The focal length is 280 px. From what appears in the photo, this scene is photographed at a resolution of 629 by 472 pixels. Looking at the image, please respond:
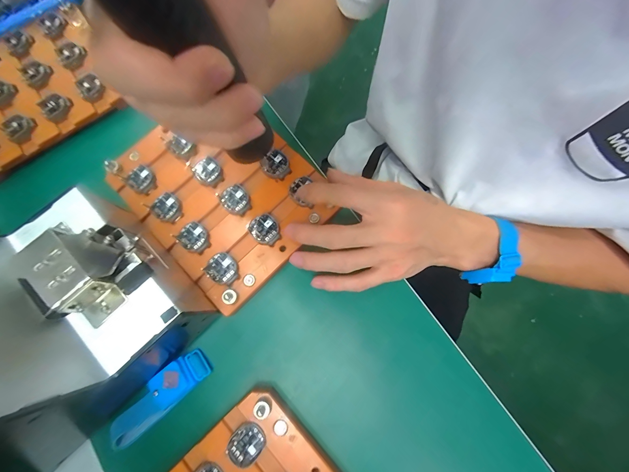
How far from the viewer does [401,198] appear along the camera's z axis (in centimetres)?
22.1

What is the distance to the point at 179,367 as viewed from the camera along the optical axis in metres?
0.229

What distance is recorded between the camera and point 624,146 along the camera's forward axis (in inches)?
6.71

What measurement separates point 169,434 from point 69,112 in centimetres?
32.3

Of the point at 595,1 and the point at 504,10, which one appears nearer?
the point at 595,1

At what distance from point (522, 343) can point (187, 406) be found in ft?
3.747

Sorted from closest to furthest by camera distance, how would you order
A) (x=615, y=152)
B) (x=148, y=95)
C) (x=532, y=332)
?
(x=148, y=95) → (x=615, y=152) → (x=532, y=332)

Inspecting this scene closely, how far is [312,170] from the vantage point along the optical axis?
0.266 m

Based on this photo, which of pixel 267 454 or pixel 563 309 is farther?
pixel 563 309

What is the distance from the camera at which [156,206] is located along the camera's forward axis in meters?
0.257

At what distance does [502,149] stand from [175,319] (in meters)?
0.286

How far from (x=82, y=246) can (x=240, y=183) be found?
0.129 meters

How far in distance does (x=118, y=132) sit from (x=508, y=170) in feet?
1.326

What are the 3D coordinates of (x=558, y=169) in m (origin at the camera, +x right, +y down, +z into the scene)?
(0.184, -0.050, 0.213)

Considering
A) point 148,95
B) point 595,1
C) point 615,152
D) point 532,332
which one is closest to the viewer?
point 148,95

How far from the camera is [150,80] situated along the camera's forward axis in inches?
4.29

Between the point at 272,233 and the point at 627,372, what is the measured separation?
1.545 metres

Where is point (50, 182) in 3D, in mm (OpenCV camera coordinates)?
(-286, -58, 305)

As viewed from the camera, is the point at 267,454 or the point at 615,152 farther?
the point at 267,454

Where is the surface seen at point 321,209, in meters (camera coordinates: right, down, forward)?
(0.007, -0.024, 0.254)

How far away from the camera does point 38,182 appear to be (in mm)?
300

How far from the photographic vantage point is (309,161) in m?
0.265

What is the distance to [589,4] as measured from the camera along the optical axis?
15.4 centimetres
